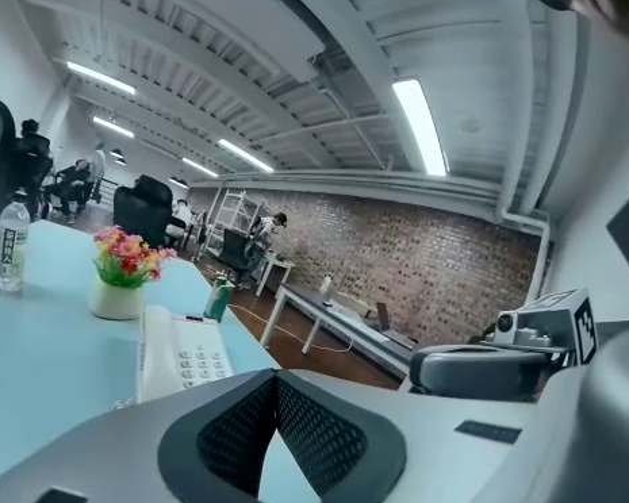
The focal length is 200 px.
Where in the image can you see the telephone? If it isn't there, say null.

(175, 357)

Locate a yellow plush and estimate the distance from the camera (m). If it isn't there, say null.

null

